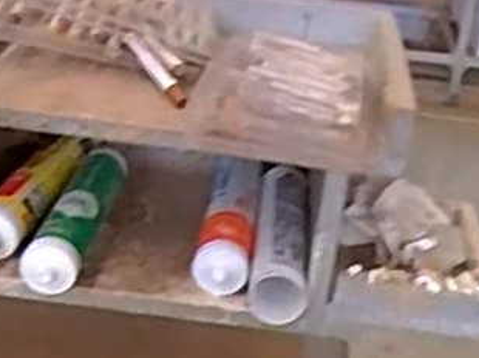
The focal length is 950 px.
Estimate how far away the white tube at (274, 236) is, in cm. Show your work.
Edges: (281, 165), (277, 325)
True span ≈ 15.2 cm
Apparent span = √((281 − 277)² + (325 − 165)²) = 160 px
Depth = focal length × true span ÷ apparent span = 950 × 15.2 ÷ 160 = 90.2 cm
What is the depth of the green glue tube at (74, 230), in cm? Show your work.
Edges: (109, 147), (36, 293)
True span ≈ 15.9 cm
Apparent span = √((109 − 36)² + (293 − 147)²) = 163 px
Depth = focal length × true span ÷ apparent span = 950 × 15.9 ÷ 163 = 92.7 cm
